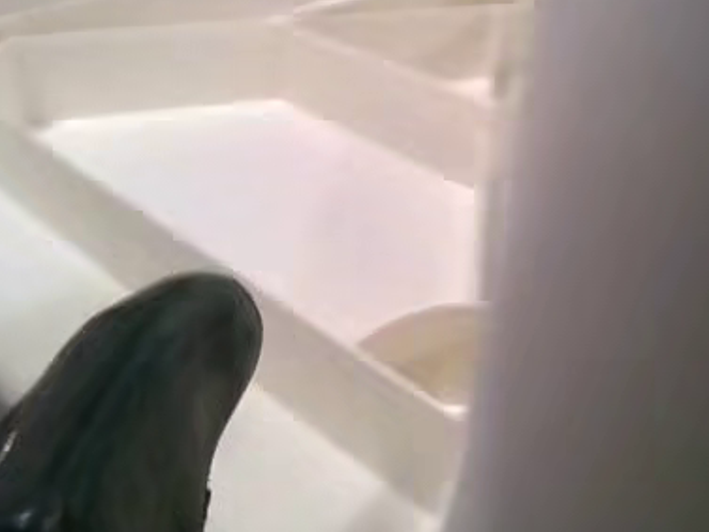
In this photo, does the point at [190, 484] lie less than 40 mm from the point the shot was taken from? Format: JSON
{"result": false}

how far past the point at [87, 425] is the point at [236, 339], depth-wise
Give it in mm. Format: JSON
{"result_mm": 26}

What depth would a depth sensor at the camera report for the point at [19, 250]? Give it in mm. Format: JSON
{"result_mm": 189}

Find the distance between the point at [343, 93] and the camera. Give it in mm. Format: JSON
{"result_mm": 248}

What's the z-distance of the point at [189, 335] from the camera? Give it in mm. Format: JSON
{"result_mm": 82}

